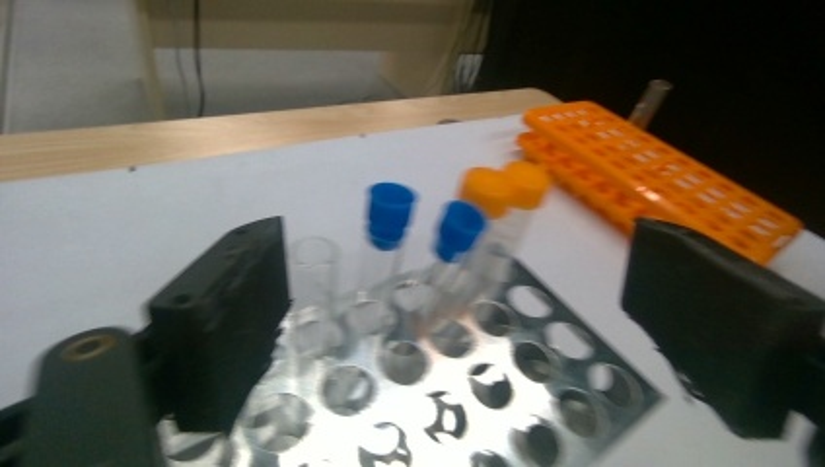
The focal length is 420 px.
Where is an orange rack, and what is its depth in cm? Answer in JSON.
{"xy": [662, 162], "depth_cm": 40.7}
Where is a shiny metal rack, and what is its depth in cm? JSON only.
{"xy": [491, 388], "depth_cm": 15.4}
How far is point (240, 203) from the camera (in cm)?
31.1
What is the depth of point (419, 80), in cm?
197.6
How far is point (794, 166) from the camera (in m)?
0.897
